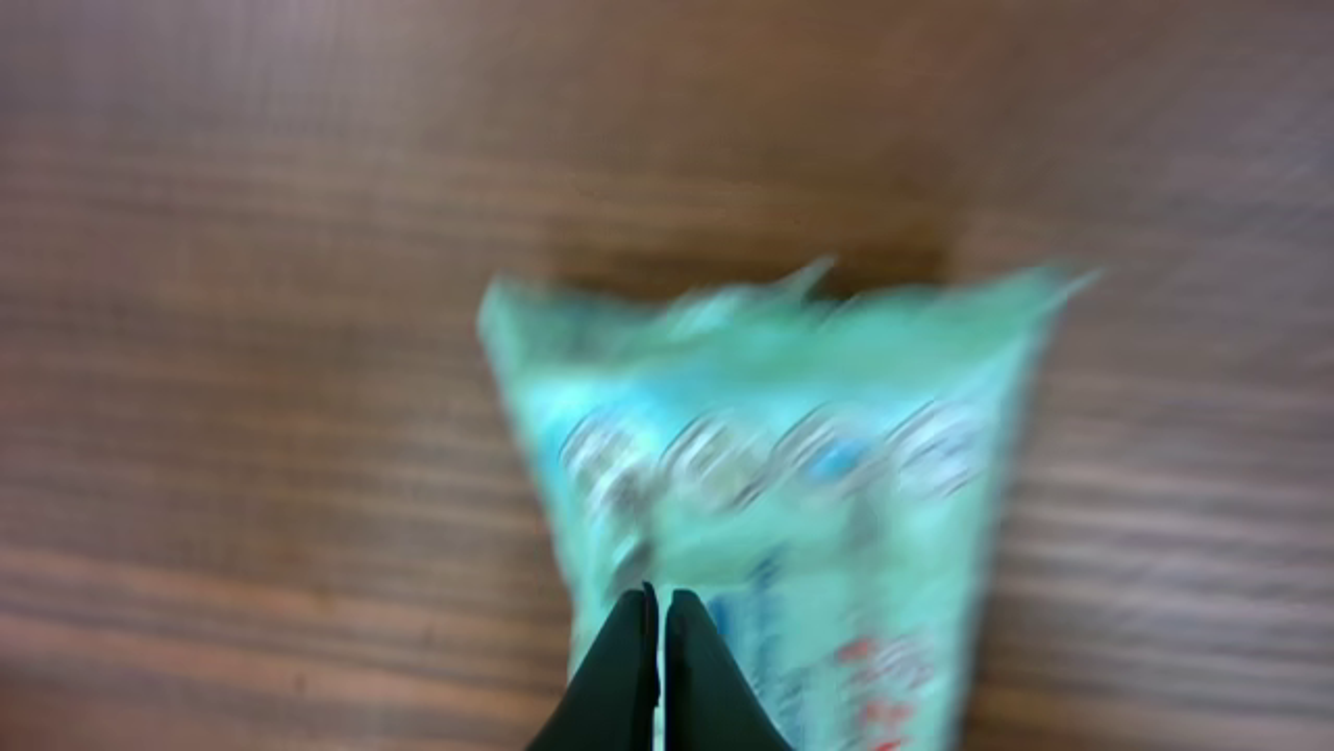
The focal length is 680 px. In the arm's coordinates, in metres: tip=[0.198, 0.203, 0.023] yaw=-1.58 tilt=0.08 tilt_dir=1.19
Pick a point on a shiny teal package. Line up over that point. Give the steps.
Shiny teal package: at (766, 428)
Spot straight below the gripper: (669, 529)
Error right in the image ≈ 0.015 m
Error up in the image ≈ 0.019 m
Image right, in the arm's axes = (cos(yaw), sin(yaw)) = (cos(-1.58), sin(-1.58)) = (-0.009, -1.000)
Image up, in the arm's axes = (-sin(yaw), cos(yaw)) = (1.000, -0.009)
Move = error right × image right + error up × image up = 0.015 × (-0.009, -1.000) + 0.019 × (1.000, -0.009) = (0.019, -0.015) m
Target = tip + move = (0.198, 0.203) + (0.019, -0.015) = (0.217, 0.188) m
Distance to move = √(0.019² + (-0.015)²) = 0.024 m
Lined up to begin with (within 0.02 m)? 0.024 ≥ 0.02, so no
